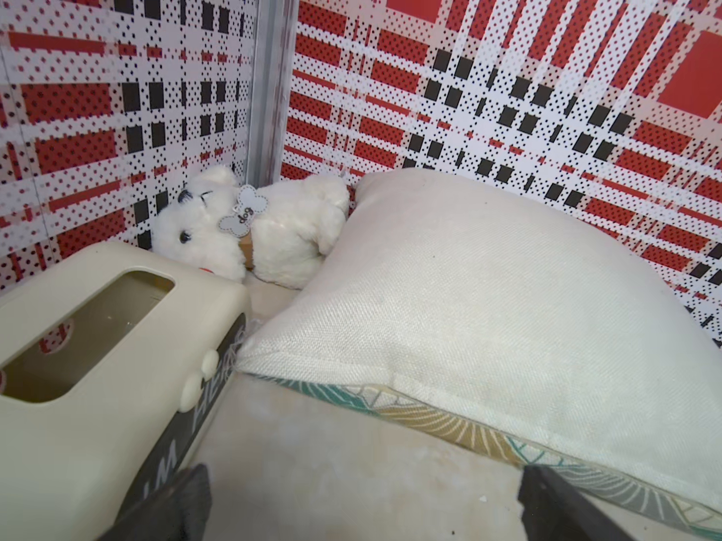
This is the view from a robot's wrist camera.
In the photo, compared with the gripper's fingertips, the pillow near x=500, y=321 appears higher.
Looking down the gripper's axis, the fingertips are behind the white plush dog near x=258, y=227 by 29.2cm.
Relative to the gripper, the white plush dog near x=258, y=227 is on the left.
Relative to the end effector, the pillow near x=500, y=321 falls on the right.
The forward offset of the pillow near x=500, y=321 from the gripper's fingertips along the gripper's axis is 12.6cm.
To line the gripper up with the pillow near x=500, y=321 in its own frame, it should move 9.0cm right and 2.5cm down.
